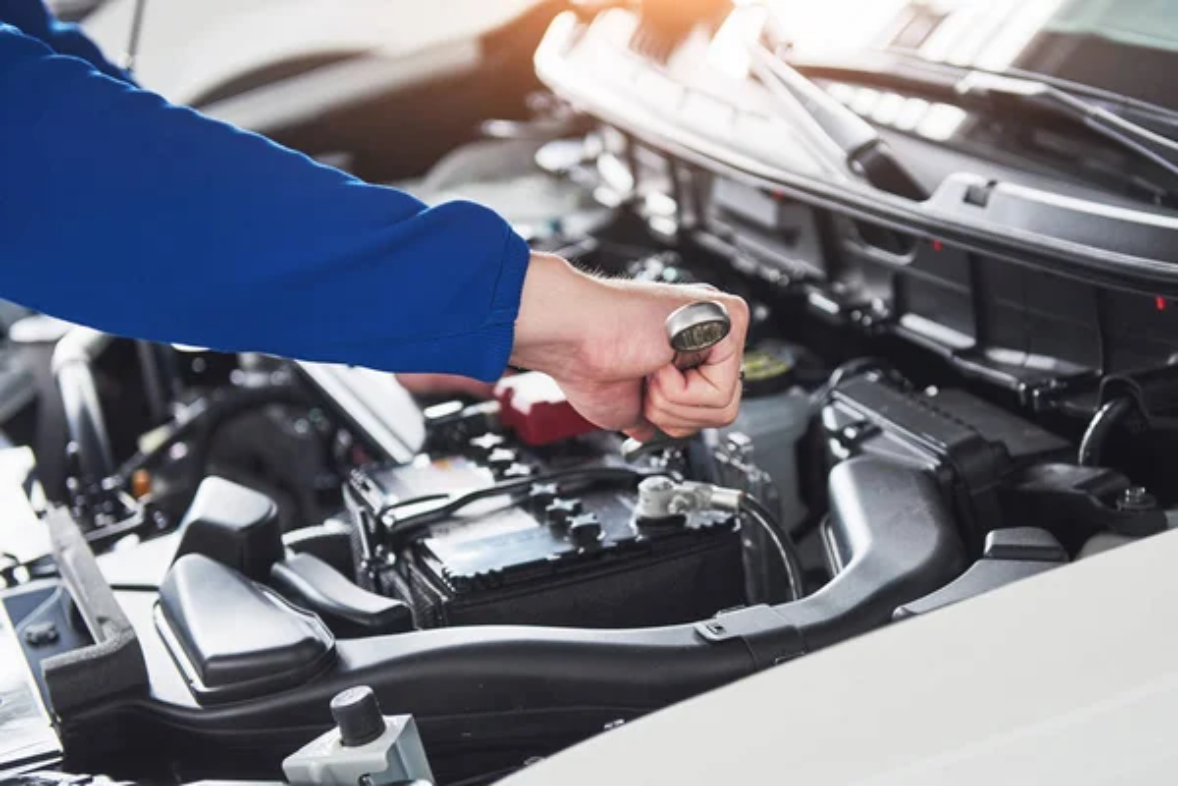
Operator: Find the depth of the car battery. In cm, please. Digits only.
Robot: 118.8
Operator: Find the depth of point (961, 136). In cm, please. Digits only.
Robot: 133.9
Operator: Find the depth of point (65, 93). In cm, please. Digits only.
Robot: 100.7
